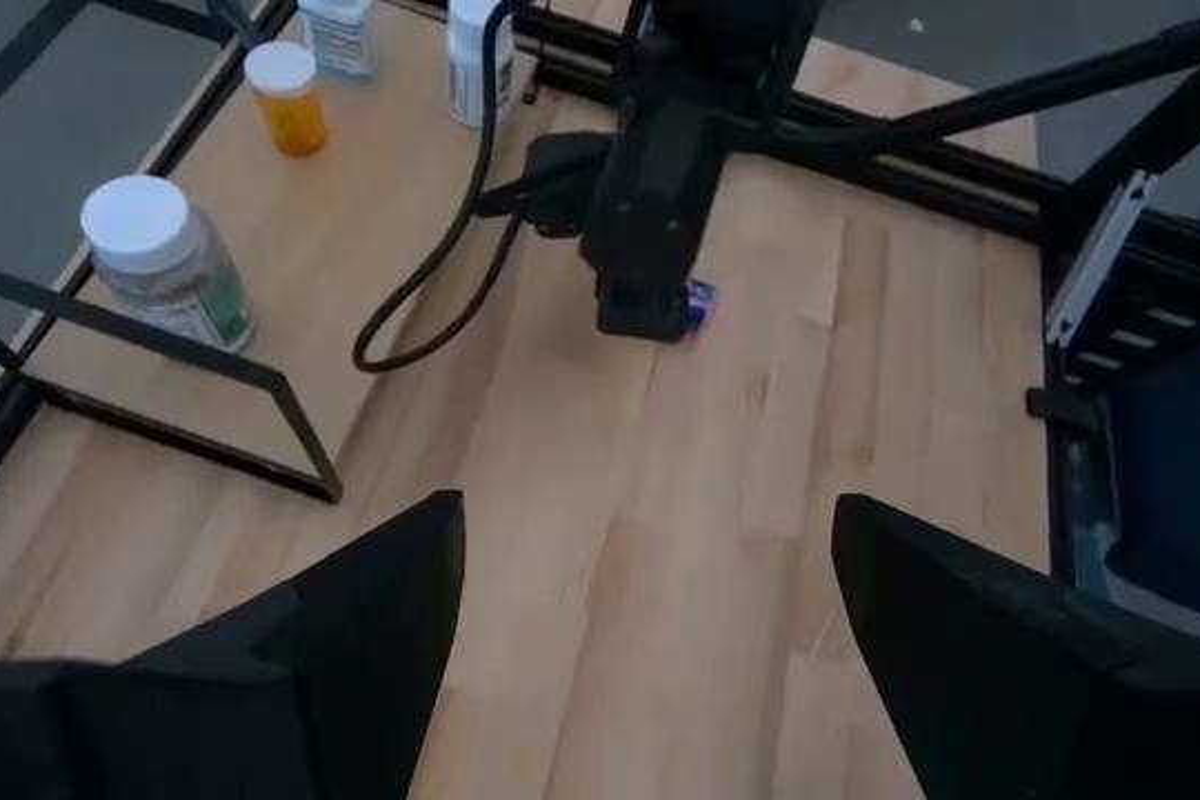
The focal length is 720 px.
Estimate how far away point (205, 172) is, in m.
0.510
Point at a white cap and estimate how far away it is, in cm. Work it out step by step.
Pixel: (138, 221)
Opposite edges: (92, 247), (187, 200)
Apparent size = √((187 - 92)² + (247 - 200)²) = 106 px
Real size ≈ 5.0 cm
Distance from the camera = focal length · real size / apparent size = 720 · 5.0 / 106 = 34.0 cm
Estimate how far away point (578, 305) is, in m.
0.569
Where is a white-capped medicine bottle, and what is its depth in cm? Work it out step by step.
Pixel: (341, 36)
Opposite edges: (307, 41), (376, 41)
Apparent size = 376 - 307 = 69 px
Real size ≈ 5.2 cm
Distance from the camera = focal length · real size / apparent size = 720 · 5.2 / 69 = 54.3 cm
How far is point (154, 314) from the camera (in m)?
0.392
